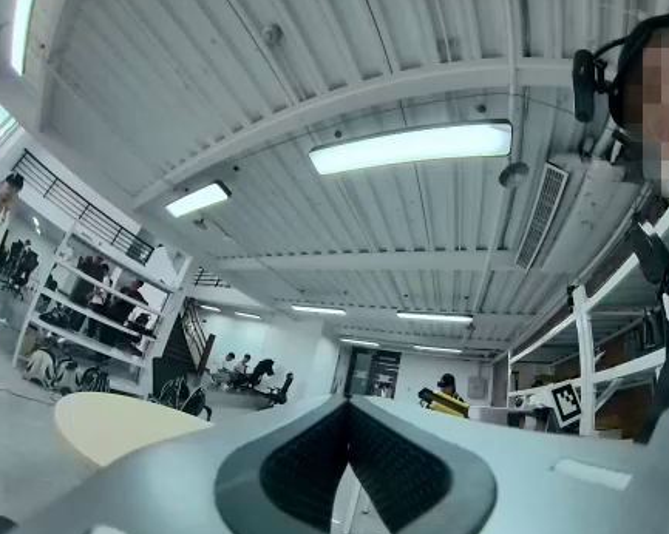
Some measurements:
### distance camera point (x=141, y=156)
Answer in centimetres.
Somewhere near 227.0 cm.

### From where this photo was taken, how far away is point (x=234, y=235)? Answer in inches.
Point (x=234, y=235) sits about 141.3 in away.

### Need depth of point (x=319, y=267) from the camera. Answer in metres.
It's roughly 3.389 m from the lens.

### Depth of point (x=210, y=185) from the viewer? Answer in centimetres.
Roughly 198.9 cm.

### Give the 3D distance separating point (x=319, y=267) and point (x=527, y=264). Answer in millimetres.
Estimated: 2605 mm.

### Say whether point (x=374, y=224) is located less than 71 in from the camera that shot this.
No

